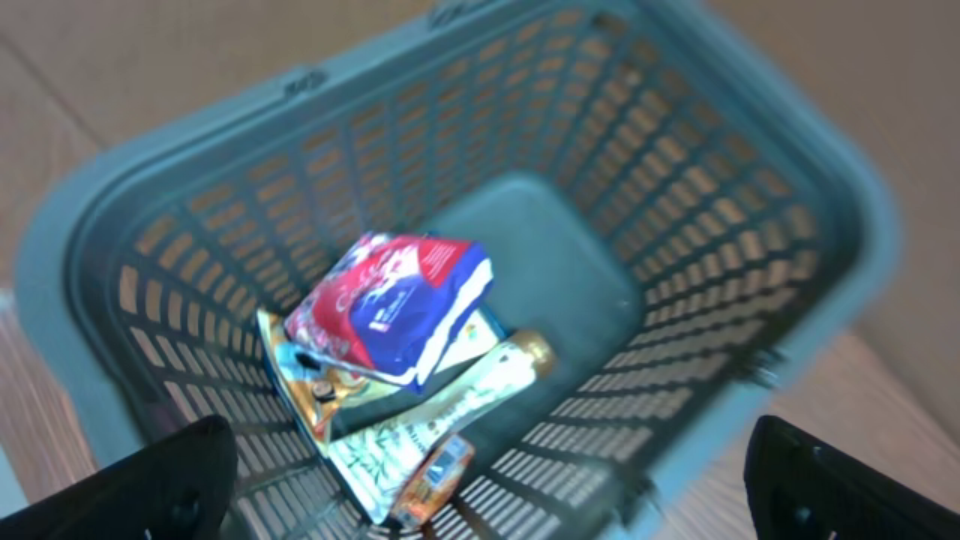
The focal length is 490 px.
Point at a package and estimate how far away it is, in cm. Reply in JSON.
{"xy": [378, 320], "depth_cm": 36.6}
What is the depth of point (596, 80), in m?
0.400
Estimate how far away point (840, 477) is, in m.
0.065
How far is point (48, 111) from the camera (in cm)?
52.5
